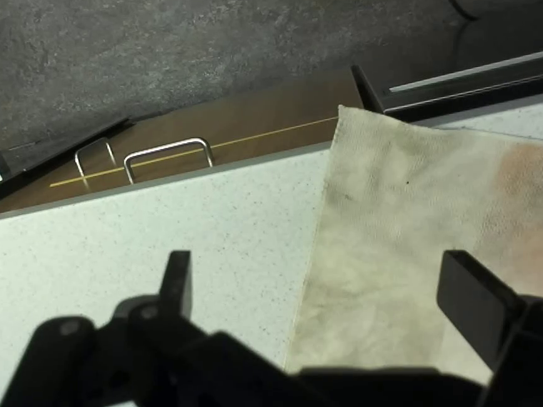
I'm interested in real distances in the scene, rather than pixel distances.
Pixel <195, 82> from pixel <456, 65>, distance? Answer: The actual distance between pixel <195, 82> and pixel <456, 65> is close to 0.82 meters.
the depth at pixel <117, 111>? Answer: The depth at pixel <117, 111> is 1.30 meters.
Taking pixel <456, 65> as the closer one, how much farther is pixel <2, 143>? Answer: The distance from the camera to pixel <2, 143> exceeds that to pixel <456, 65> by 0.85 meters.
